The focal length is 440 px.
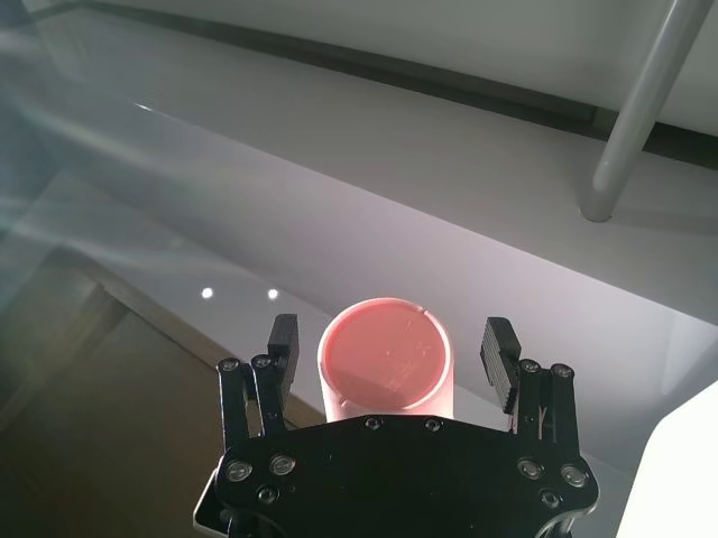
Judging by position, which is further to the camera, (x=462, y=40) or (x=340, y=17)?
(x=340, y=17)

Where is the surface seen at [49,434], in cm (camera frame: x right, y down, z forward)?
(-92.4, 47.6, 129.6)

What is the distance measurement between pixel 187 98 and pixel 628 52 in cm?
97.3

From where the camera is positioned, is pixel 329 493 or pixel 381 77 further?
pixel 381 77

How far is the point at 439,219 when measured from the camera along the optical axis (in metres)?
0.75

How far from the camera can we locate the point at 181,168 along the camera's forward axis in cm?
123.1

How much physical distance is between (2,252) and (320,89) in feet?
5.15

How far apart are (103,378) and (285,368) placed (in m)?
1.48

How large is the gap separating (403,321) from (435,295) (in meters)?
0.74

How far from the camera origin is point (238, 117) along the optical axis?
103.1cm

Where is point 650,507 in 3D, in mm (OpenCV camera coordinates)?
(391, 317, 594)

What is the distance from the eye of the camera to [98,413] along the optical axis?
1312 mm

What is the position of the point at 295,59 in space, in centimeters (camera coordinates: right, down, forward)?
(-18.4, -59.7, 122.7)

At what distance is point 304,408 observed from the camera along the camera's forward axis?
1.21m

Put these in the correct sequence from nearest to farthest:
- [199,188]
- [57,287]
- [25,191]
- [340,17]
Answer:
[340,17] → [199,188] → [57,287] → [25,191]

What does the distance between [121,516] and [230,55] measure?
1.29 metres

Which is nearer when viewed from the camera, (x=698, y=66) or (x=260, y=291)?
(x=698, y=66)

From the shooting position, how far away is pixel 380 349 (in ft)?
0.58

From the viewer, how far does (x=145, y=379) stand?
53.31 inches

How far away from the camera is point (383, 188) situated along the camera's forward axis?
0.81m

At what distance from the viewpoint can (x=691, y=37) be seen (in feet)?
1.73

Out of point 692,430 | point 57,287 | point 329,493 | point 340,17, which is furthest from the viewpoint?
point 57,287

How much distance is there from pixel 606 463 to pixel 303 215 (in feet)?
2.83
